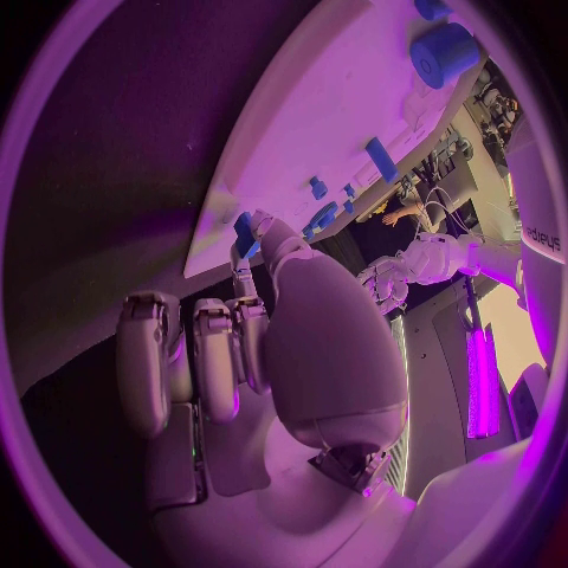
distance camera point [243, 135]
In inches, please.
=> 2.7 inches
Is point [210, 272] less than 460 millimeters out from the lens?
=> Yes
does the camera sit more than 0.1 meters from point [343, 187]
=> Yes
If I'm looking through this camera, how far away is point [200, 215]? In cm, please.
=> 10.6 centimeters
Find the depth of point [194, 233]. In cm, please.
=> 11.8 centimeters
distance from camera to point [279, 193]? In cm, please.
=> 11.5 centimeters
